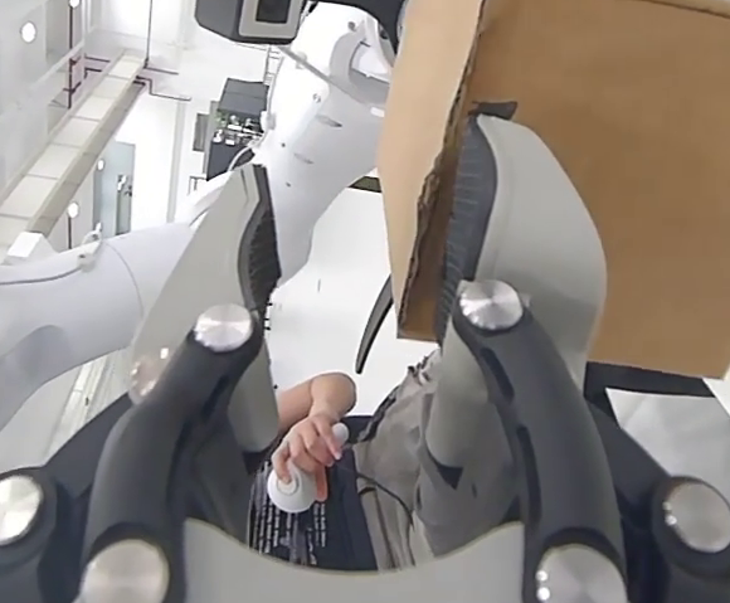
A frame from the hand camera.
If I'm looking through this camera, how far away is pixel 84,270? Tell me briefly. Depth: 44.9 cm.
Say how far pixel 149,345 is from pixel 16,54. Tell me briefly. About 610.8 cm.
How much is the distance from pixel 84,270 to pixel 458,54? Tell me briefly. Around 40.0 cm, point to point.
Depth reading at pixel 149,345? Answer in a sentence. The camera is 9.0 cm from pixel 149,345.
